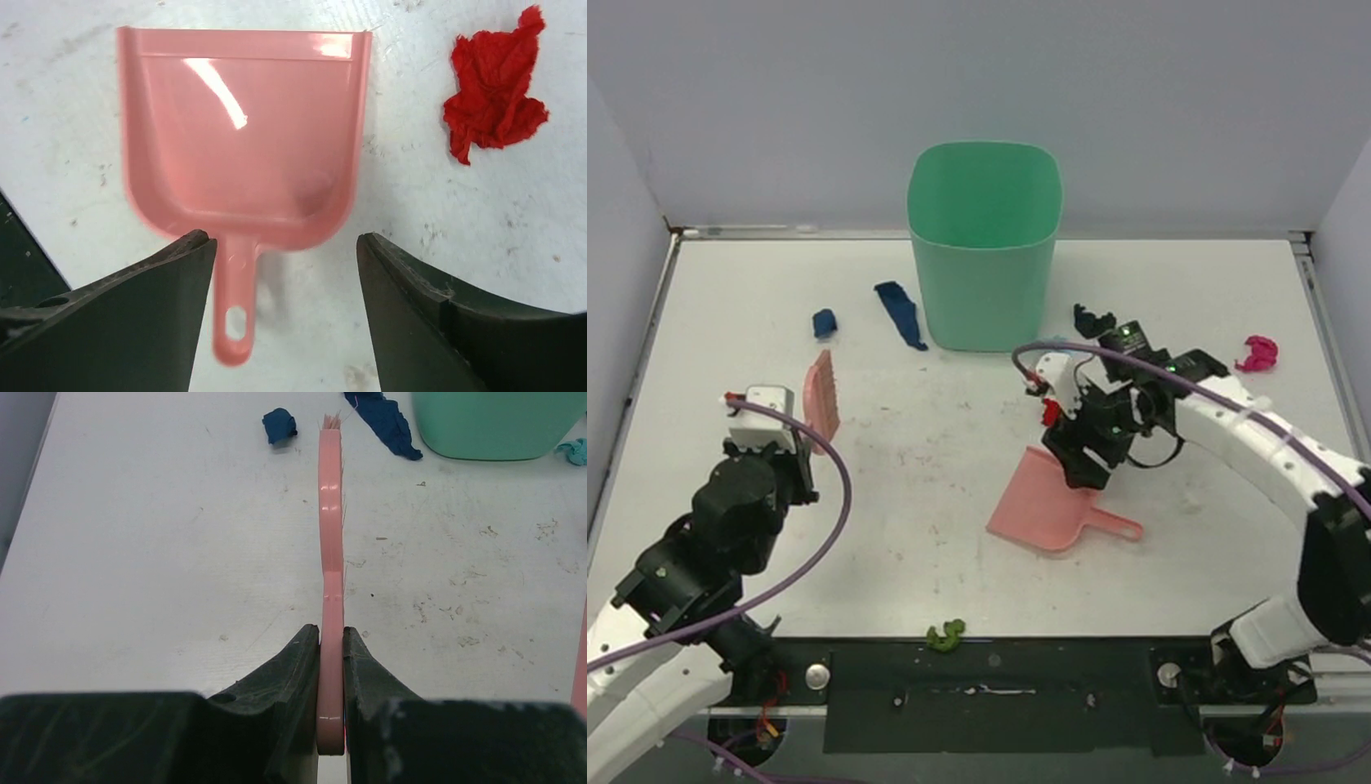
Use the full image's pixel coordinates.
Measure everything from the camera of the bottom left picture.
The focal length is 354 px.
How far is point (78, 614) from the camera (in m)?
0.342
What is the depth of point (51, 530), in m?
0.376
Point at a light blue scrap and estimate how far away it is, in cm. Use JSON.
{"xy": [582, 451], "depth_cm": 42.6}
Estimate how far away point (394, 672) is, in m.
0.334
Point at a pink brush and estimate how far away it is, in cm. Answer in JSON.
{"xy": [330, 539], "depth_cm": 13.1}
